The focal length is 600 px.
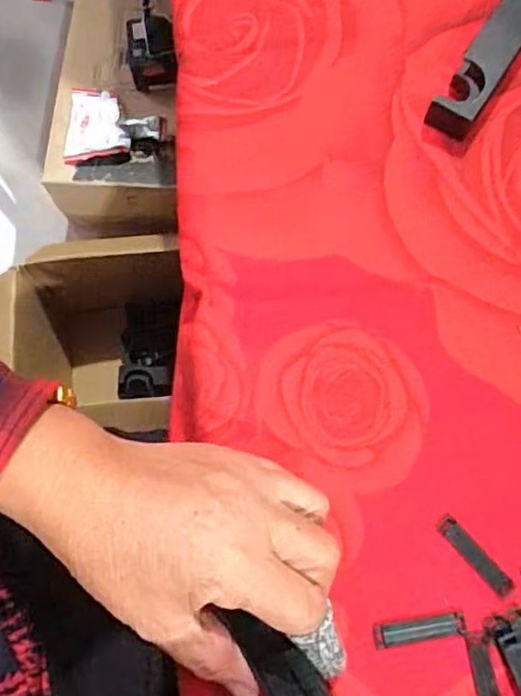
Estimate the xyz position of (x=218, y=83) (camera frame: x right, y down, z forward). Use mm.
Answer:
(-30, -188, 417)

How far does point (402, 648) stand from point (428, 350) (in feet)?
0.51

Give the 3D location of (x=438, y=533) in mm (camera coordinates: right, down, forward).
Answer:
(93, 96, 321)

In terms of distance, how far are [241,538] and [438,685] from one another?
13.2 cm

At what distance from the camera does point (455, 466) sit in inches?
12.95

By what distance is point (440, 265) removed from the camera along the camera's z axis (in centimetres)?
36.7

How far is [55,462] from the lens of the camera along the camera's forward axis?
10.51 inches

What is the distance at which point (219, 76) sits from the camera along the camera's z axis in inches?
16.47

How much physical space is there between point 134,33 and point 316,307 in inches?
23.85

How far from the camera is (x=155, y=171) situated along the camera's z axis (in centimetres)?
74.4

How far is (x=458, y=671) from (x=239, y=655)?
0.361 feet

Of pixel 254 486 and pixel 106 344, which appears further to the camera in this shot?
pixel 106 344

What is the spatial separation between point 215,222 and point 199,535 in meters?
0.20

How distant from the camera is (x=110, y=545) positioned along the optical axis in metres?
0.26

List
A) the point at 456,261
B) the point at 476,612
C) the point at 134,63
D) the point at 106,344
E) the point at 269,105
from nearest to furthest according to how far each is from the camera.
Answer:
1. the point at 476,612
2. the point at 456,261
3. the point at 269,105
4. the point at 134,63
5. the point at 106,344

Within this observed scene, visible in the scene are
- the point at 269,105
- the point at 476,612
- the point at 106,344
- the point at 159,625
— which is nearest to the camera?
the point at 159,625

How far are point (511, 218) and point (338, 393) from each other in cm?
16.3

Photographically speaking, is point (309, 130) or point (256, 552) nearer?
point (256, 552)

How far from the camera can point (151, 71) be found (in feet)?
2.49

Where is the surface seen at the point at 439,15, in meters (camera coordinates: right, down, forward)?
(0.131, -0.245, 0.424)

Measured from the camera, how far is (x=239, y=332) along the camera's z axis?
35.4 cm

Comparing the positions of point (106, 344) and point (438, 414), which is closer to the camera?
point (438, 414)

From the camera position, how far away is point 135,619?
26.0 centimetres
